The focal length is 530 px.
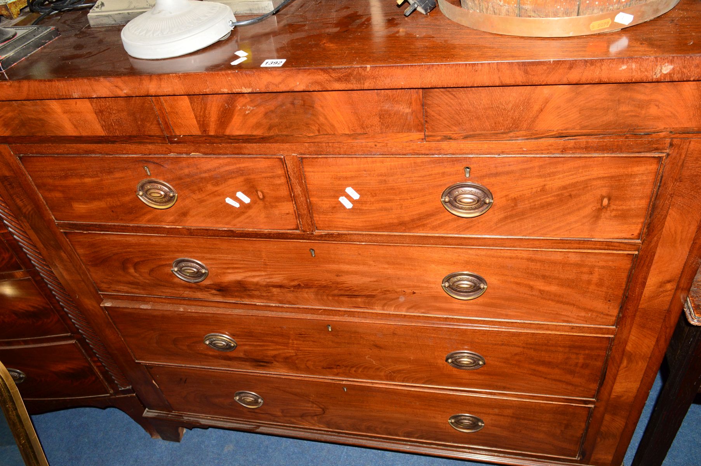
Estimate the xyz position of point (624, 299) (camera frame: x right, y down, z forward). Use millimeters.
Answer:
(476, 116, 916)

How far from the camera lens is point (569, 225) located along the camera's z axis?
0.84 m

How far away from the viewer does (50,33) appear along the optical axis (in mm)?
1005

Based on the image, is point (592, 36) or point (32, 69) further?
point (32, 69)

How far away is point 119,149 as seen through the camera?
36.7 inches

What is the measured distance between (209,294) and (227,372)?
251 millimetres

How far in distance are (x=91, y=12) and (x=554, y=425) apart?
1.28 m

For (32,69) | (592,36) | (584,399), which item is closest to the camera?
(592,36)

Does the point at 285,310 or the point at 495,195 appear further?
the point at 285,310

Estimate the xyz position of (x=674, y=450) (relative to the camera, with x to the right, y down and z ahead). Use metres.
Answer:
(0.83, 0.56, 1.36)

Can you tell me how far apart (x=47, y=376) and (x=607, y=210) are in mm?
1364

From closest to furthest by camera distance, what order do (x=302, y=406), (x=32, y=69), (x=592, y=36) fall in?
(x=592, y=36), (x=32, y=69), (x=302, y=406)

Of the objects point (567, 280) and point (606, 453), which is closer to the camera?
point (567, 280)

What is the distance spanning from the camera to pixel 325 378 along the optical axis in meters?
1.21

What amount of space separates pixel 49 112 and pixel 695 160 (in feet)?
3.33

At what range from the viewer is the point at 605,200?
0.80 metres

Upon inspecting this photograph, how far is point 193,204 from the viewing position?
976mm

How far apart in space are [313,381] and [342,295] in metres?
0.29

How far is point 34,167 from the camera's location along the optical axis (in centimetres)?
99

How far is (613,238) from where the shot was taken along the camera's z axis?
2.76 feet

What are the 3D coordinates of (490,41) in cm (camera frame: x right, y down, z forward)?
(21, -28, 77)

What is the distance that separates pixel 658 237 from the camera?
826mm

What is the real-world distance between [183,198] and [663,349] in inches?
36.5
